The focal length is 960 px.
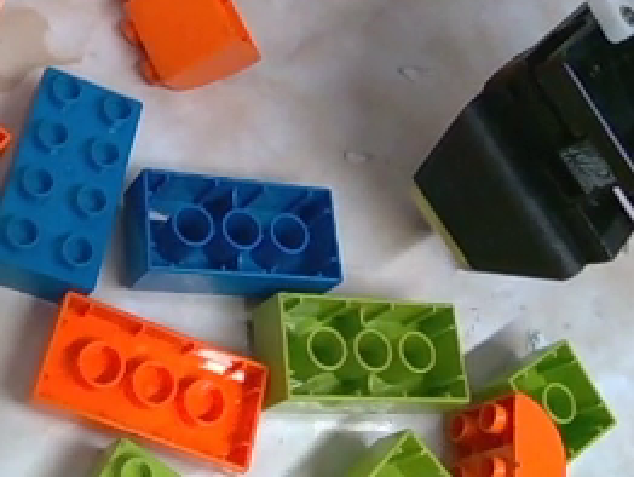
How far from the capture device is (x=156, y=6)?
12.02 inches

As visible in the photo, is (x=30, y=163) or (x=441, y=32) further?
(x=441, y=32)

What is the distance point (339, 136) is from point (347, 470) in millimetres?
118

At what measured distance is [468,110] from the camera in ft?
0.93

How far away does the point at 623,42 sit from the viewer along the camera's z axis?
26.8 cm

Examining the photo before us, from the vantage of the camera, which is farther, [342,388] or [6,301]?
[342,388]

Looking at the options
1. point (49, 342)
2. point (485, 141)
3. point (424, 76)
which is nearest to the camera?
point (49, 342)

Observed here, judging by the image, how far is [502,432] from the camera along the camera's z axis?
11.88 inches

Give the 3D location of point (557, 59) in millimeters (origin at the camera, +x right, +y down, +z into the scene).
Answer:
(63, -47, 252)

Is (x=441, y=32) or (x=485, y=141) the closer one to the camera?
(x=485, y=141)

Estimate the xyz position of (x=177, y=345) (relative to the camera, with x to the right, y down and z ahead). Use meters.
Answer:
(-0.040, 0.030, 0.276)

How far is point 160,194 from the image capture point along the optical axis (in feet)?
0.94

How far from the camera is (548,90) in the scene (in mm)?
260

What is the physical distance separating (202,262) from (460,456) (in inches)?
4.16

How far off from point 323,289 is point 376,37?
124 mm

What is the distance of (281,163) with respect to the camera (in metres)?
0.33

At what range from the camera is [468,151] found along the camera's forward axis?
0.940 ft

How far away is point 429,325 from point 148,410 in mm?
99

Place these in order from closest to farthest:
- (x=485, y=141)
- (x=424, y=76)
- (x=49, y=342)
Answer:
(x=49, y=342)
(x=485, y=141)
(x=424, y=76)

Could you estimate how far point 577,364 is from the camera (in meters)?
0.33

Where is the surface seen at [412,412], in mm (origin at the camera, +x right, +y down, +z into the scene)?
(29, 54, 309)

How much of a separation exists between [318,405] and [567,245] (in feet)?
0.28
